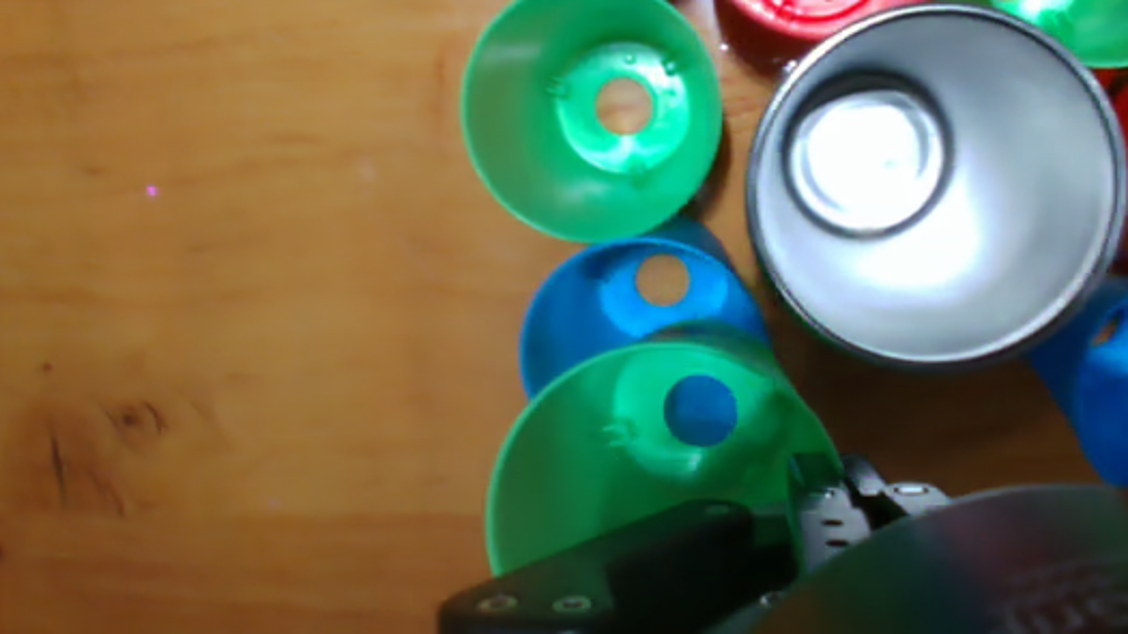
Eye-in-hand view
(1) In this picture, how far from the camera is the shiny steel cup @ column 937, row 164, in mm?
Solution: 364 mm
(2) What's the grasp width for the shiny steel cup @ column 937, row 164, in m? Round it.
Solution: 0.09 m
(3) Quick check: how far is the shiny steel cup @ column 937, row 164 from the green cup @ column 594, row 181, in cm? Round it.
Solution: 13 cm
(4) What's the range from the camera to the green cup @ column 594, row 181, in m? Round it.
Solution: 0.36 m
